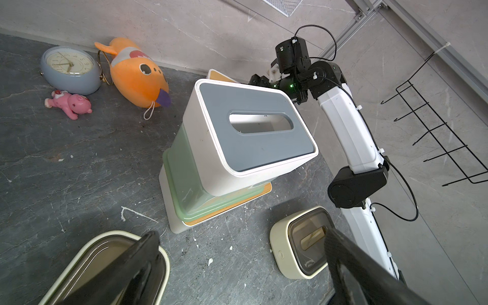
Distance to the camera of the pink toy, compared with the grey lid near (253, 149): farther.
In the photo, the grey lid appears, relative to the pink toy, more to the right.
